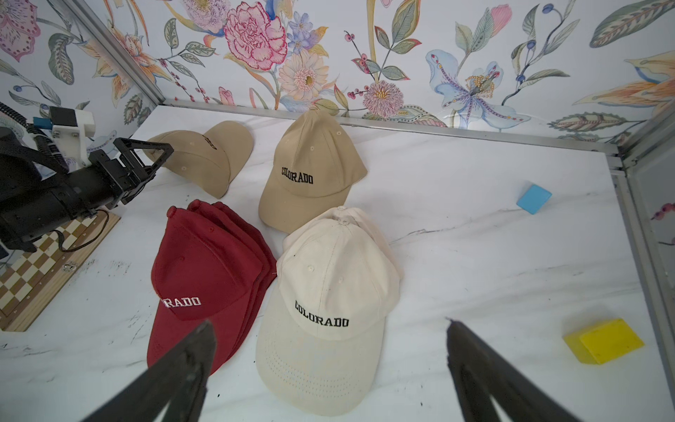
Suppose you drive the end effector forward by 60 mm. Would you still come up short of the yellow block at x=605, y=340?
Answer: yes
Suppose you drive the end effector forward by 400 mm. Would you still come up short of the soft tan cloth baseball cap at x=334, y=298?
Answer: no
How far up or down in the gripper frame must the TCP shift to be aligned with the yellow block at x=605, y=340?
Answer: down 177 mm
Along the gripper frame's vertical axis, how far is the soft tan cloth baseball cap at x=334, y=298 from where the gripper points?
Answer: down 143 mm
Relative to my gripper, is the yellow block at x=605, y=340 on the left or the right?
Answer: right
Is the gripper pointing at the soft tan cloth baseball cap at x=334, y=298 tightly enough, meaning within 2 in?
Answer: no
